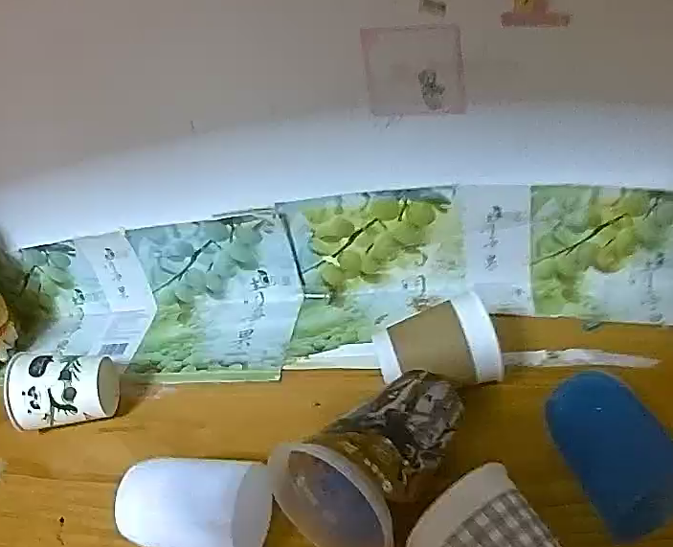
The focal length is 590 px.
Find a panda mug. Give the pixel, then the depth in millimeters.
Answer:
(61,389), 439 millimeters

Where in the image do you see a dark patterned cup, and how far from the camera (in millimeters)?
(372, 466), 301 millimeters

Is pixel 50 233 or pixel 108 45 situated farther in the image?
pixel 50 233

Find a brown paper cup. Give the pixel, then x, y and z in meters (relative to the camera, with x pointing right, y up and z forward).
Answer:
(444,339), at (0.074, -0.043, 0.399)

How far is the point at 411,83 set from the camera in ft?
1.41

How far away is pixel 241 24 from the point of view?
418mm

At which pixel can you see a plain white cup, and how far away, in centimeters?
(192, 509), 31.9 centimeters

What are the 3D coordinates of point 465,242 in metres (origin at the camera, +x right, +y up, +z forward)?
(0.111, 0.029, 0.505)

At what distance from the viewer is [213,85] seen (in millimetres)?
451

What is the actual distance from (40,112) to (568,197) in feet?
1.50

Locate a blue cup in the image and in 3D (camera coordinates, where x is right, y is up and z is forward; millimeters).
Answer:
(618, 451), at (164, -92, 300)

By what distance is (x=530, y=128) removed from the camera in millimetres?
435

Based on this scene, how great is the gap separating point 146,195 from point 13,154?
14.4 cm

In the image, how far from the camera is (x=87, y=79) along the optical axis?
45.4 cm

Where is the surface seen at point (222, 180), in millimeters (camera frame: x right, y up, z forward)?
(-95, 82, 500)

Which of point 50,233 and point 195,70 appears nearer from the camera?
point 195,70

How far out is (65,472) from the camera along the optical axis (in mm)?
426

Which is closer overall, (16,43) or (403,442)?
(403,442)

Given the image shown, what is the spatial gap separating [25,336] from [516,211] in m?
0.53

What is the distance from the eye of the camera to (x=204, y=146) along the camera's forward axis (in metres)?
0.48

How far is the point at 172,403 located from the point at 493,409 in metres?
0.26

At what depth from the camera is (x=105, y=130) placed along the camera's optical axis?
18.96 inches
